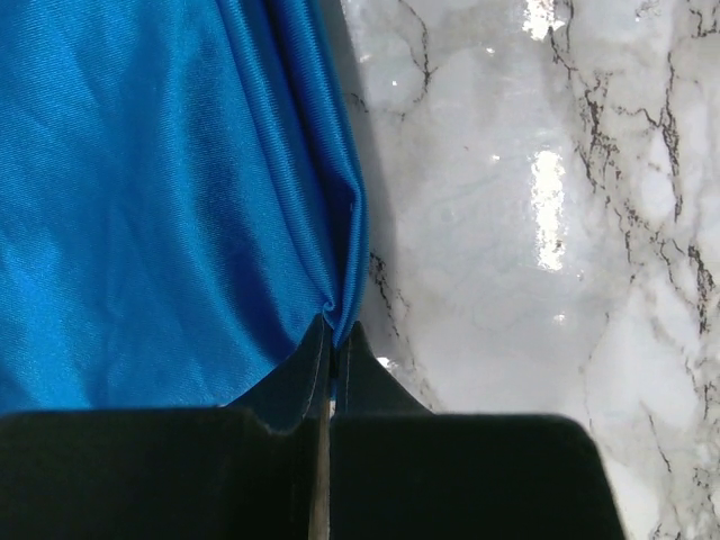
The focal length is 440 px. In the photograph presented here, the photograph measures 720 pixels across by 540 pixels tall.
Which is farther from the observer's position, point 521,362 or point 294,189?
point 521,362

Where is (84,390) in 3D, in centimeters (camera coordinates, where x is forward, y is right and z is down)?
(17.0, -10.8, 4.5)

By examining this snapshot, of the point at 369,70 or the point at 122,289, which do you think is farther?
the point at 122,289

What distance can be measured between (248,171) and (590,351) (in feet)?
0.42

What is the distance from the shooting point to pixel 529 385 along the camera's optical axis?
15.7cm

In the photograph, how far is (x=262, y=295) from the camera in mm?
150

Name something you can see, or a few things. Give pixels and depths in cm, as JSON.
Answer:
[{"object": "cloth", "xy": [170, 203], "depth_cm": 14.3}]

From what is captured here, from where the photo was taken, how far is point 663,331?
146mm

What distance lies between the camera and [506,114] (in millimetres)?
132

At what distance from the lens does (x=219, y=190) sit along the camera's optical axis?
14.1 cm

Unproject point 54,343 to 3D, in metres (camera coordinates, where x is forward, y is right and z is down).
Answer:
(0.166, -0.117, 0.026)

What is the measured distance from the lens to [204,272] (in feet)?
0.49

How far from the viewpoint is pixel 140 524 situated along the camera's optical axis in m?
0.03

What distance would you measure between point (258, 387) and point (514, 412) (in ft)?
0.36

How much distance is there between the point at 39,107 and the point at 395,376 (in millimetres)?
150

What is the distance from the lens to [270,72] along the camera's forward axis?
4.96 inches

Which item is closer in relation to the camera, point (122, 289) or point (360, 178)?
point (360, 178)

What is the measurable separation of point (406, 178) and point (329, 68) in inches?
1.57
